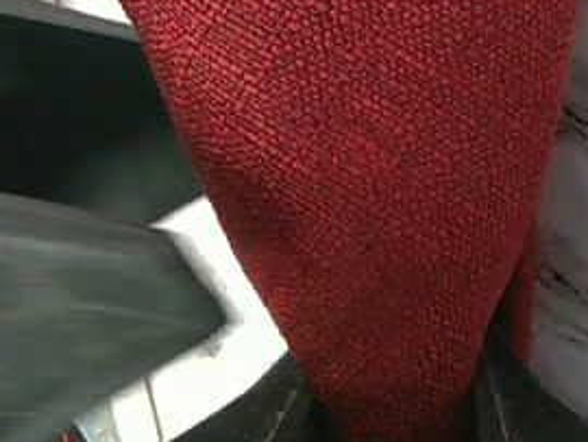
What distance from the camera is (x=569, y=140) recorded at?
0.12m

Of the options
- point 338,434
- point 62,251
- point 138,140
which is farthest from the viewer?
point 138,140

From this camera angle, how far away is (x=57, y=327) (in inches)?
3.63

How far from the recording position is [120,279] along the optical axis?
0.09 meters

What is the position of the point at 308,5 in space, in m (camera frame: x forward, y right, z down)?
(0.088, 0.002, -0.022)

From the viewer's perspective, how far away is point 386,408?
10.7 cm

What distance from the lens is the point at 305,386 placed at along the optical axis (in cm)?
11.2

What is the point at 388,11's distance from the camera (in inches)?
3.44

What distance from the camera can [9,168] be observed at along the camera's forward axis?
162 mm

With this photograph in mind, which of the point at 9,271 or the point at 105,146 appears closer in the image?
the point at 9,271

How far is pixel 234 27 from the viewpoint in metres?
0.09

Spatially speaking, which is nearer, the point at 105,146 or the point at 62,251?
the point at 62,251

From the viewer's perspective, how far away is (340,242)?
0.325 feet

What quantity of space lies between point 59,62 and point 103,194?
25 mm

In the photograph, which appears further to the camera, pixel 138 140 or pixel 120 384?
pixel 138 140

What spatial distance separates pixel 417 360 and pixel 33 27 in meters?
0.09

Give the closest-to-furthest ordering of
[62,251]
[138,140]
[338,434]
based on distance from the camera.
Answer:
1. [62,251]
2. [338,434]
3. [138,140]

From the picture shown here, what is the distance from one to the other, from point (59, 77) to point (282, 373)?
68mm

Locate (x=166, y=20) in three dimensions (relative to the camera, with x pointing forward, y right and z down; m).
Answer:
(0.096, -0.013, -0.022)

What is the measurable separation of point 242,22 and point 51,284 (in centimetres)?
3.3

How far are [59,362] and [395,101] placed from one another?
0.04 metres

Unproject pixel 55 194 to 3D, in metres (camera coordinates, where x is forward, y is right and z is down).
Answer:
(0.163, -0.042, -0.005)

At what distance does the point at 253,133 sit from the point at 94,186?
2.79 inches
